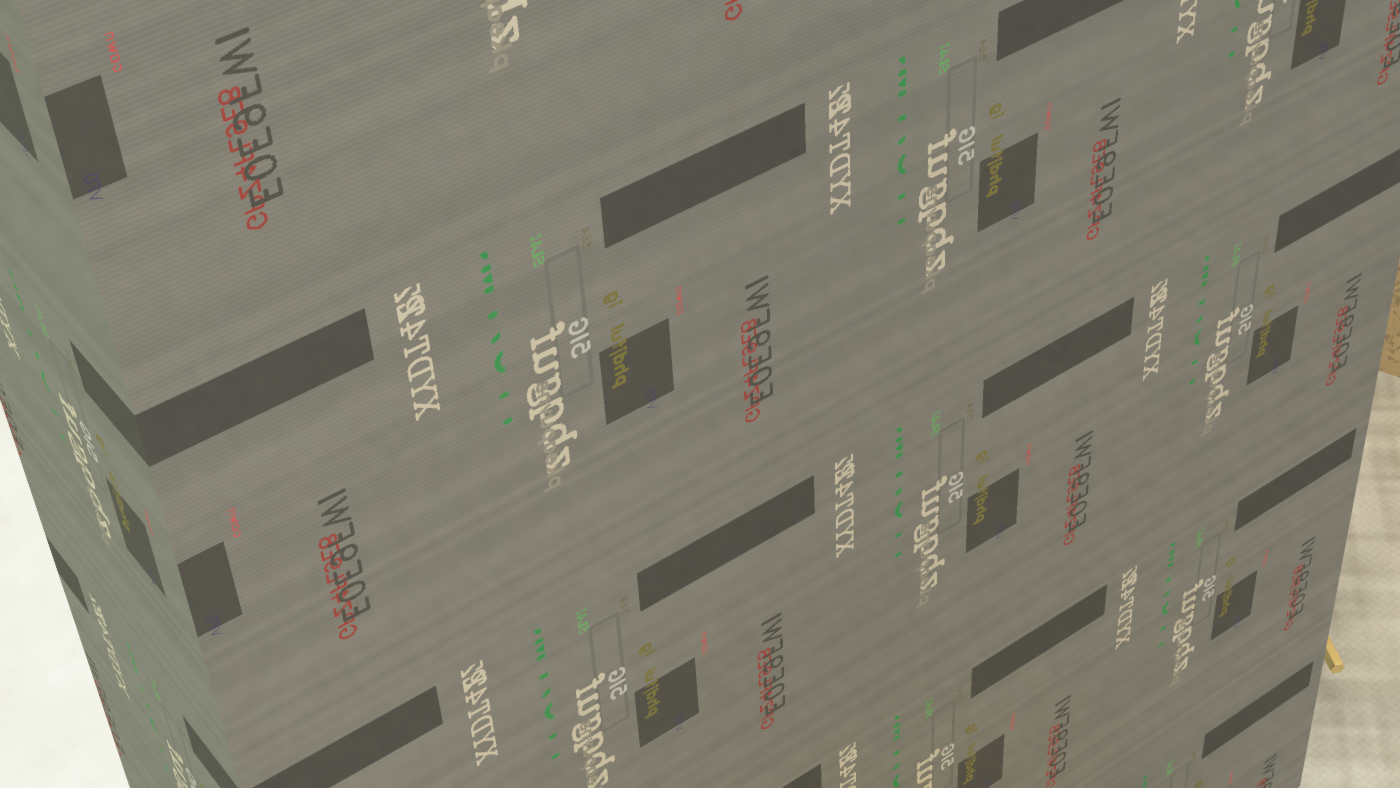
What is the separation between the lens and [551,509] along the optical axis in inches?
10.89

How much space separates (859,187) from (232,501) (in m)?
0.087

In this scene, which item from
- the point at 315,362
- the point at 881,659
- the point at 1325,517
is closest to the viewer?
the point at 315,362

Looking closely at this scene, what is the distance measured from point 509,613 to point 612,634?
0.065 feet

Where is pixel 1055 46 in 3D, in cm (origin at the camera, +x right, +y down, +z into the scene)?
(4.5, -4.4, 29.0)

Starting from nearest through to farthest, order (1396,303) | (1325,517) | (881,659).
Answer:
1. (881,659)
2. (1325,517)
3. (1396,303)

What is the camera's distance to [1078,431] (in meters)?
0.341

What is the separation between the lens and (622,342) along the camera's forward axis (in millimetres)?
269

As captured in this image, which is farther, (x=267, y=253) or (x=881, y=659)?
(x=881, y=659)

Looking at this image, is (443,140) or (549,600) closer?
(443,140)

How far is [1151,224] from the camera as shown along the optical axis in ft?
1.063

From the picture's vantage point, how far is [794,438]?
11.77 inches

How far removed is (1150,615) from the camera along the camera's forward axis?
15.14 inches

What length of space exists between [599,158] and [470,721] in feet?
0.260

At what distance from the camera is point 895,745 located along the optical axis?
0.355m

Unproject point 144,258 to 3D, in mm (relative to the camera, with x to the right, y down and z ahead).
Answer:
(-54, -13, 221)

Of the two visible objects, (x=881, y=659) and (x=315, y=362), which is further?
(x=881, y=659)

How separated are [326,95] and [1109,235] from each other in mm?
134

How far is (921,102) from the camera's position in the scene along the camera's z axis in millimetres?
280

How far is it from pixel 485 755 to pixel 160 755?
0.046 m

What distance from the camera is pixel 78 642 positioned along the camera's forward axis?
1448 millimetres

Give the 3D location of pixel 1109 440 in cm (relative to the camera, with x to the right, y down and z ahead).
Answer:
(6.3, 0.7, 34.7)

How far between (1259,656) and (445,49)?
0.243 meters
